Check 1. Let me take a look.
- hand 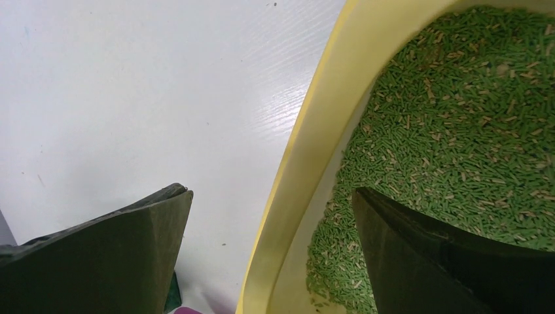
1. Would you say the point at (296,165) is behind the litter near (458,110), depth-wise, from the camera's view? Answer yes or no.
No.
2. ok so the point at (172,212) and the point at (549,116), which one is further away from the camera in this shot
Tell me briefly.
The point at (549,116), it's more distant.
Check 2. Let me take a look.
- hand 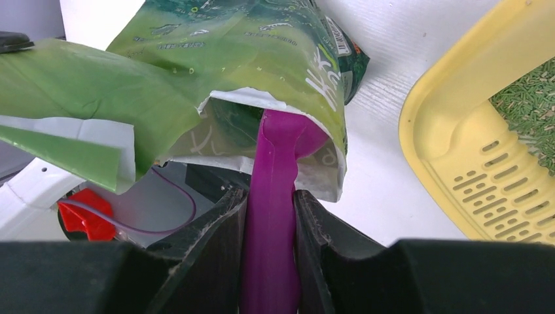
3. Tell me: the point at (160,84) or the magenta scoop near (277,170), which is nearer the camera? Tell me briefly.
That's the magenta scoop near (277,170).
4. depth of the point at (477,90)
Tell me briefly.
The depth is 7.2 inches.
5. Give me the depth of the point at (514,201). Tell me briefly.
8.6 inches from the camera.
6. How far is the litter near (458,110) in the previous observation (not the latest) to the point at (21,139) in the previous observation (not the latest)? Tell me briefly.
roughly 26.7 inches
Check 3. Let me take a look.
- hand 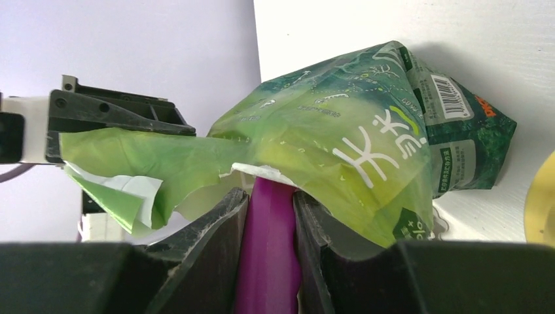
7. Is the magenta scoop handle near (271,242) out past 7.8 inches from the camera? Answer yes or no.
No.
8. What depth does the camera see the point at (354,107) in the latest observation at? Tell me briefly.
About 6.5 inches from the camera.
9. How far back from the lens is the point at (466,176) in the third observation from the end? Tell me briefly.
Its depth is about 7.6 inches.
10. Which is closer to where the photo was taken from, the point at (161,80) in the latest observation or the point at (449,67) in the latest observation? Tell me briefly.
The point at (449,67) in the latest observation is nearer the lens.
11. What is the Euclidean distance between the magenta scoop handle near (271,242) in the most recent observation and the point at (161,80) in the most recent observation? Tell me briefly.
Just about 25.5 inches.
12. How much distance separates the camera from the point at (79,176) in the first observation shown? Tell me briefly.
Its depth is about 17.9 inches.
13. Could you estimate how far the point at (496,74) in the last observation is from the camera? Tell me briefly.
I'd estimate 8.3 inches.
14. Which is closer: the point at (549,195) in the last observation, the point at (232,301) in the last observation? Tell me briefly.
The nearer one is the point at (232,301) in the last observation.
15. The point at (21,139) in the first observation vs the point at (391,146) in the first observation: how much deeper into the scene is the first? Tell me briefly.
12.0 inches, approximately.
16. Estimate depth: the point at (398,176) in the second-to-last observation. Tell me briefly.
The camera is 13.8 inches from the point at (398,176) in the second-to-last observation.
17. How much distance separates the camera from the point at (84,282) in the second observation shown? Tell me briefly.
The point at (84,282) in the second observation shown sits about 1.2 inches away.
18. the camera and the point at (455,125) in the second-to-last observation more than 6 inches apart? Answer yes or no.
Yes.
